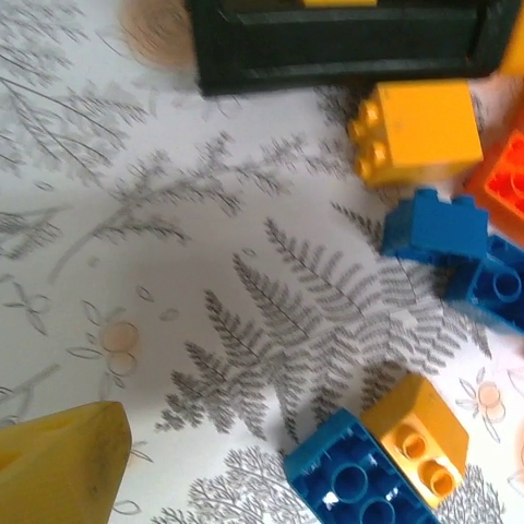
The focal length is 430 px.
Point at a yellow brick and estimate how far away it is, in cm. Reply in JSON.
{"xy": [414, 135], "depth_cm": 15.9}
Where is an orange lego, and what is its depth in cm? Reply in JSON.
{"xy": [412, 420], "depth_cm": 14.8}
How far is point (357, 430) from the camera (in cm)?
15.4
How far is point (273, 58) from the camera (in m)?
0.14
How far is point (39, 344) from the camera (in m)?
0.15
